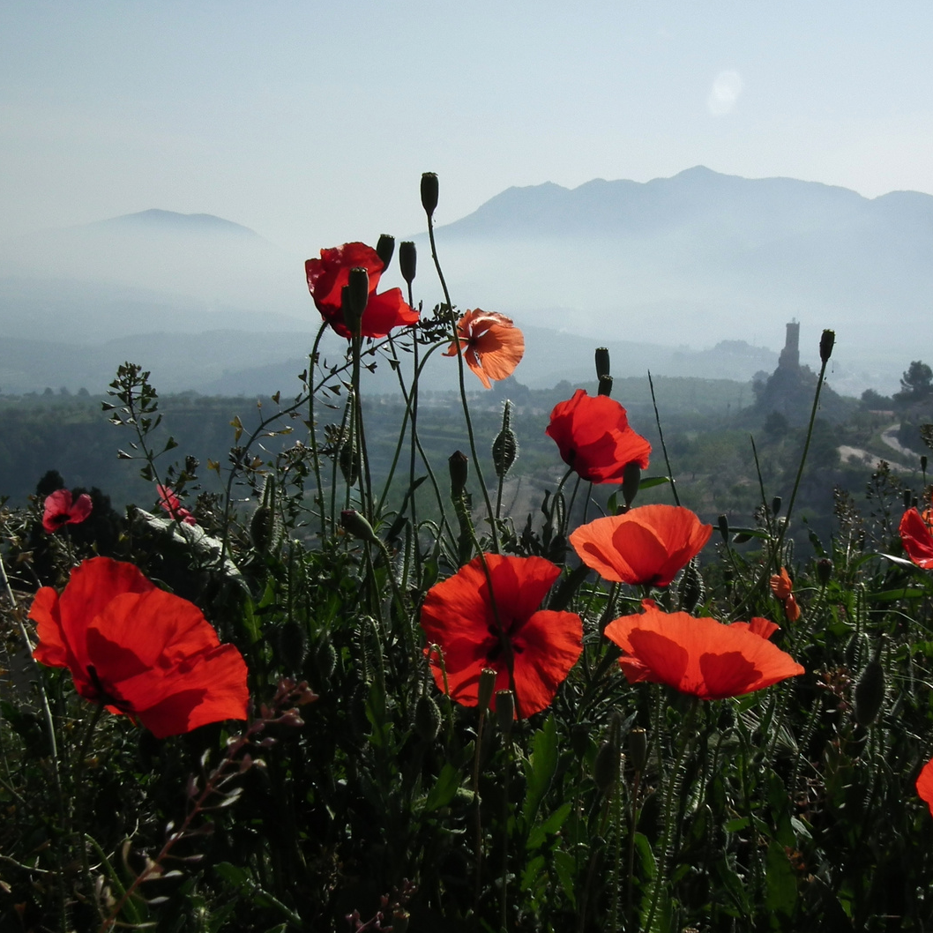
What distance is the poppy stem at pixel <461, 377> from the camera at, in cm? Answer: roughly 43.4 cm
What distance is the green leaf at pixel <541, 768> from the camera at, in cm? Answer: roughly 35.8 cm
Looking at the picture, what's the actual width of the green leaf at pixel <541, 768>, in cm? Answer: roughly 0.9 cm
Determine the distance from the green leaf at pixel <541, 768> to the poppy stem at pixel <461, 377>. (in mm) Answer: roughly 163 mm
